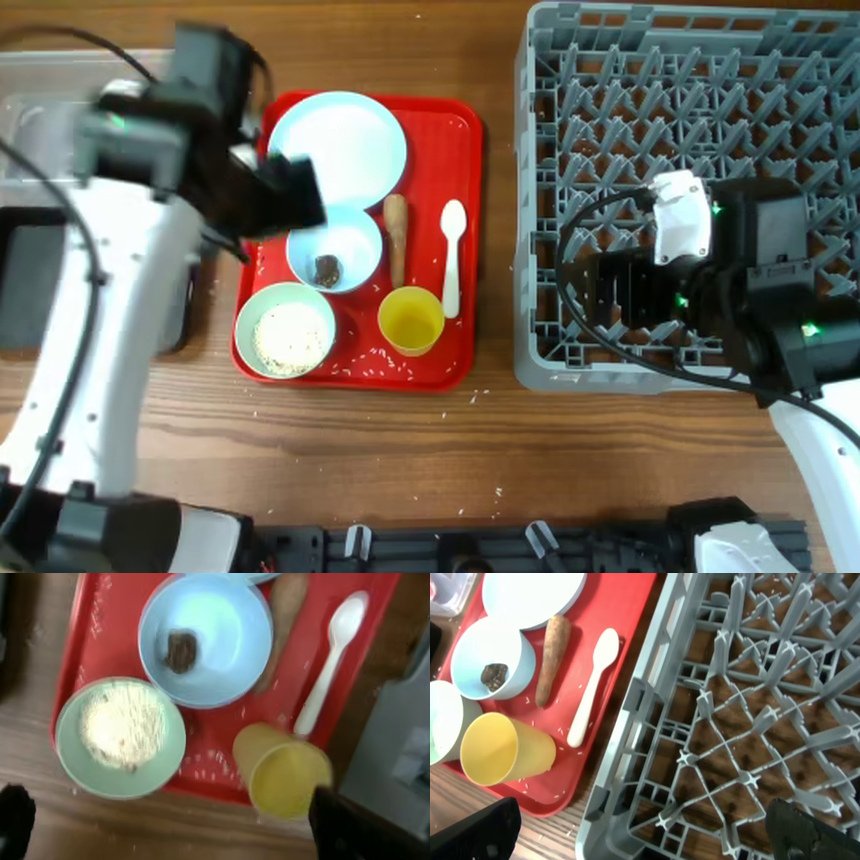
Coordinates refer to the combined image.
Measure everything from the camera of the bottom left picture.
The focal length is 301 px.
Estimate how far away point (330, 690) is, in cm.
33.3
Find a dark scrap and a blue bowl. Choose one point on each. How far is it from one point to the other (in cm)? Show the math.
Dark scrap: at (182, 651), depth ≈ 29.1 cm
Blue bowl: at (231, 619), depth ≈ 29.3 cm
Offset in the image plane ≈ 5.7 cm
Depth offset = 29.3 − 29.1 = 0.2 cm
Distance = √(offset in the image plane² + depth offset²) = √(5.7² + 0.2²) = 5.7 cm
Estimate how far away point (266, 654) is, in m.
0.27
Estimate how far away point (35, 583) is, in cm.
28.5
